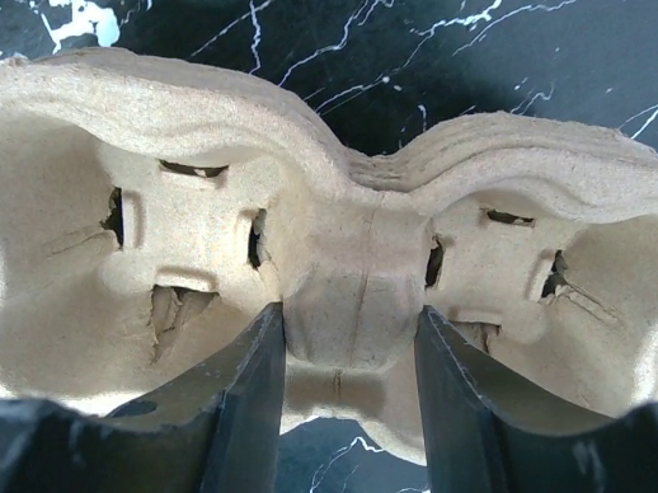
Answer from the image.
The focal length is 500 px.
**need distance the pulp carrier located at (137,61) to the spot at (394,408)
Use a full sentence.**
In the real scene, the pulp carrier located at (137,61) and the spot at (394,408) are separated by 4.8 in, point to point.

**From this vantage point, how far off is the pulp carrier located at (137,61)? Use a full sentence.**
The z-distance from the camera to the pulp carrier located at (137,61) is 4.9 in.

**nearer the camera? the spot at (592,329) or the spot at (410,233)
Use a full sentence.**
Of the spot at (592,329) and the spot at (410,233), nearest the camera position is the spot at (410,233).

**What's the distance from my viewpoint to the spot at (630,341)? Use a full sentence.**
The camera's distance to the spot at (630,341) comes out to 6.2 in.

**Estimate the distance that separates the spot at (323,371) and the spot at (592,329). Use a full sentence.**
A string stretched from the spot at (323,371) to the spot at (592,329) would measure 3.8 in.

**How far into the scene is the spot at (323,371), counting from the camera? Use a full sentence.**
In this image, the depth of the spot at (323,371) is roughly 6.1 in.

